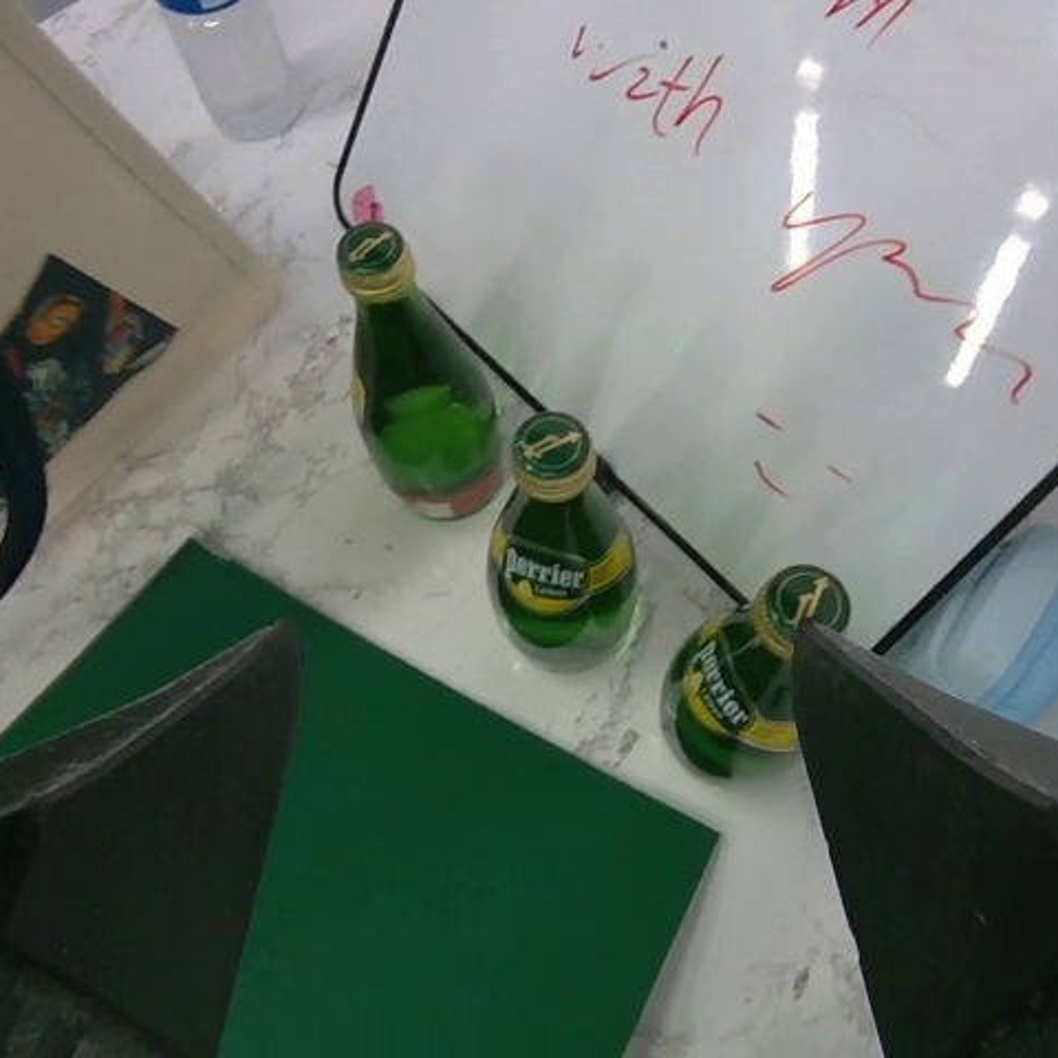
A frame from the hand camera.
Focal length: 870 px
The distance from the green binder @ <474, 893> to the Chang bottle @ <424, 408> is 21.5 centimeters.
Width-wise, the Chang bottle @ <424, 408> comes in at 5.5 centimeters.
